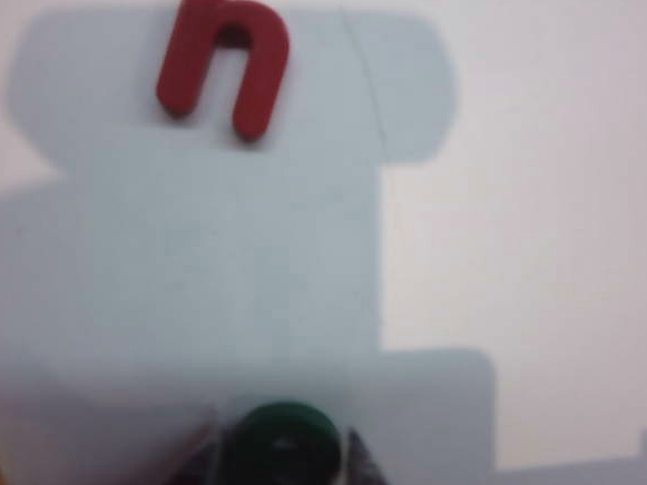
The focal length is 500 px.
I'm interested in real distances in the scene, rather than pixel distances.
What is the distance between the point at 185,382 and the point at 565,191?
87mm

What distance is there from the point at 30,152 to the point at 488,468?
0.111m

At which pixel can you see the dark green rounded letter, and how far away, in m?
[283,453], 0.098 m

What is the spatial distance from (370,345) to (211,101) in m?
0.057

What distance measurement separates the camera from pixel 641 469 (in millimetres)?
115

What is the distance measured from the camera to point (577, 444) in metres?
0.112

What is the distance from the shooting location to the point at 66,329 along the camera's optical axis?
96 mm

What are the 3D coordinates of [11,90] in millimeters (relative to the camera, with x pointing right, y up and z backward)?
(-55, 27, -91)

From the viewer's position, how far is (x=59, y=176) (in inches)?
3.67

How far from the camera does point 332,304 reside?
0.102 meters

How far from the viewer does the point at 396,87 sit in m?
0.099

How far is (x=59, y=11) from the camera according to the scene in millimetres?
90

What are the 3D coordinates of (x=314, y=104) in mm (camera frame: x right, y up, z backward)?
(-2, 27, -97)

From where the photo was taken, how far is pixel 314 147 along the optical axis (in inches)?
3.87

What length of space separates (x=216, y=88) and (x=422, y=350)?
66 millimetres
